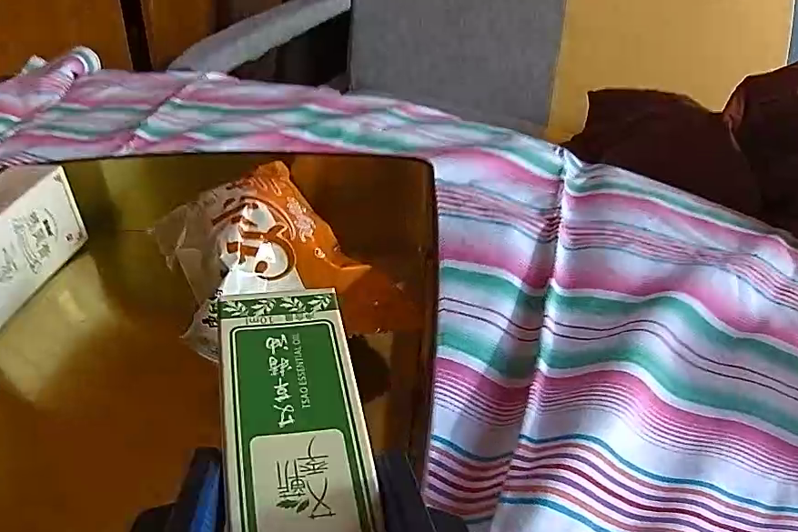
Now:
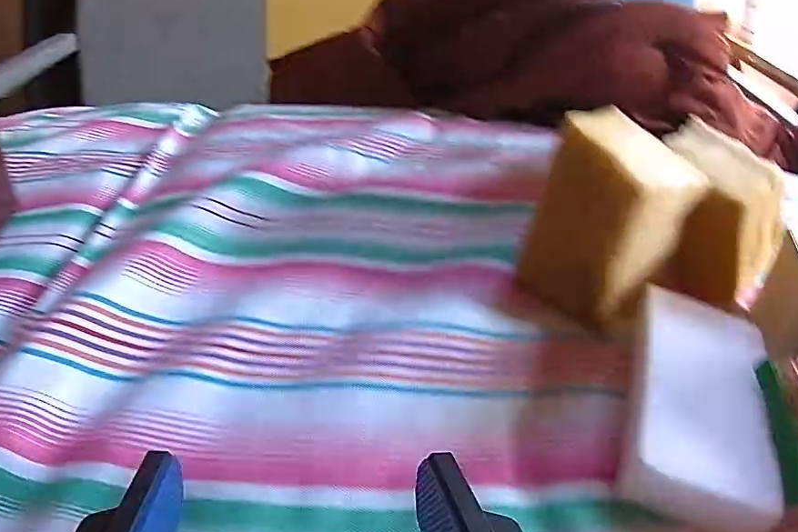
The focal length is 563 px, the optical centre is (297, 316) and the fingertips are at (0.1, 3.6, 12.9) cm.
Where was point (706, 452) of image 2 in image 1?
out of view
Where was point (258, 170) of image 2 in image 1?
[686, 291]
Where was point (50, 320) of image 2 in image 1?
[560, 465]
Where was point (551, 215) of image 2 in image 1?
out of view
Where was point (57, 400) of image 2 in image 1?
out of view
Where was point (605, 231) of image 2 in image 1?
out of view
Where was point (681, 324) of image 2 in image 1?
out of view
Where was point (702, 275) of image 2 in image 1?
out of view
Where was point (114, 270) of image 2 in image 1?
[604, 406]
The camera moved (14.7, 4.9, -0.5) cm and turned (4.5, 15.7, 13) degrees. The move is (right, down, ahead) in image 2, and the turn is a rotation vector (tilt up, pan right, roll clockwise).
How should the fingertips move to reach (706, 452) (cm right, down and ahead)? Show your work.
Match in image 1: out of view, so can't triangulate
Depth by eye ≈ 13.7 cm
Right of the camera ≈ 12.8 cm
Down from the camera ≈ 4.2 cm
Offset = (right, down, depth) - fingertips = (12.8, 4.2, 13.7) - (0.1, 3.6, 12.9) = (12.7, 0.6, 0.8) cm
Between the fingers? no
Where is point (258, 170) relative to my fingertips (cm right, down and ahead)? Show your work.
Match in image 1: (686, 291)
Lens distortion: too large to triangulate
Depth by eye ≈ 29.5 cm
Right of the camera ≈ -2.1 cm
Down from the camera ≈ -7.9 cm
Offset = (right, down, depth) - fingertips = (-2.1, -7.9, 29.5) - (0.1, 3.6, 12.9) = (-2.2, -11.5, 16.6) cm
Between the fingers? no
